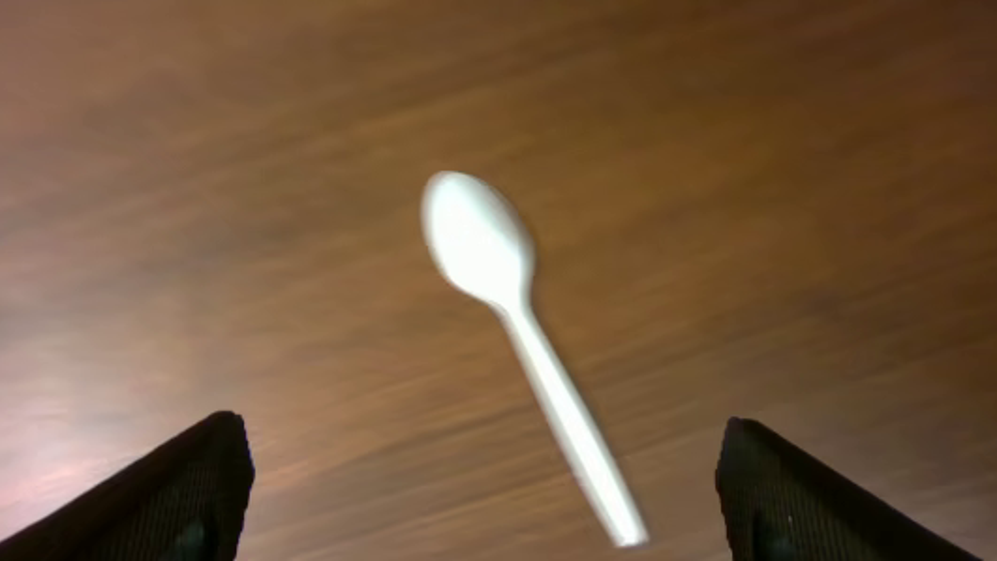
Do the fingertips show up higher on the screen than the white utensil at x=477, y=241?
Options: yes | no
no

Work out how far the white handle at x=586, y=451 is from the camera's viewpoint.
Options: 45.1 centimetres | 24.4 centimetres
24.4 centimetres

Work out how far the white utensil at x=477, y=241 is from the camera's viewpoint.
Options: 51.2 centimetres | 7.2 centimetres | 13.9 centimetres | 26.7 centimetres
26.7 centimetres

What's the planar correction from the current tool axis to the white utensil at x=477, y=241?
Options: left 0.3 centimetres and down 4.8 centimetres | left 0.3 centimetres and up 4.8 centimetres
left 0.3 centimetres and down 4.8 centimetres

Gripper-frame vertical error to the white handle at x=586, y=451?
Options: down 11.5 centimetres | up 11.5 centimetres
down 11.5 centimetres

